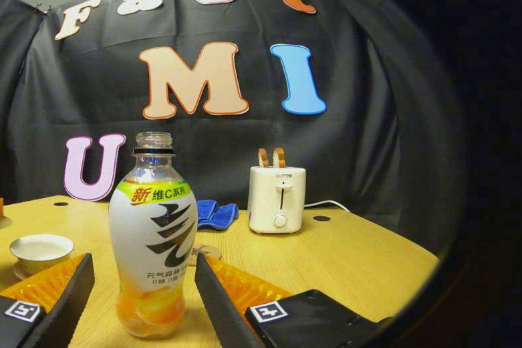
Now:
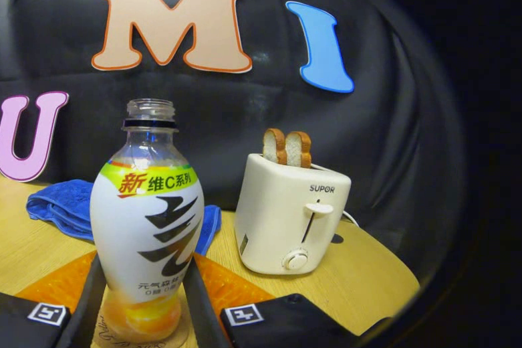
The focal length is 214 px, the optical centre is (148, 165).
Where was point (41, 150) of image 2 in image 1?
[107, 178]
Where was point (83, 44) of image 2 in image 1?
[133, 97]
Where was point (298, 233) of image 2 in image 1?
[276, 204]
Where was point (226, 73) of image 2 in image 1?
[232, 115]
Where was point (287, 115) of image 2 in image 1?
[276, 138]
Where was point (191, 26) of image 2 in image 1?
[206, 83]
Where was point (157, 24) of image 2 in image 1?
[183, 83]
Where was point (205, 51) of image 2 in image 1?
[217, 101]
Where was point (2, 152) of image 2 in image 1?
[70, 179]
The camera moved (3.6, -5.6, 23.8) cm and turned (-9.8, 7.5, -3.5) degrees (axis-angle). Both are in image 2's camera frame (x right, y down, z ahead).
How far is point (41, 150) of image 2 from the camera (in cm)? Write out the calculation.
Match in image 1: (107, 178)
Lens distortion: too large to triangulate
Estimated depth ~ 53.8 cm
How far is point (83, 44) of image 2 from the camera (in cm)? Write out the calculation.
Match in image 1: (133, 97)
Lens distortion: too large to triangulate
Estimated depth ~ 46.5 cm
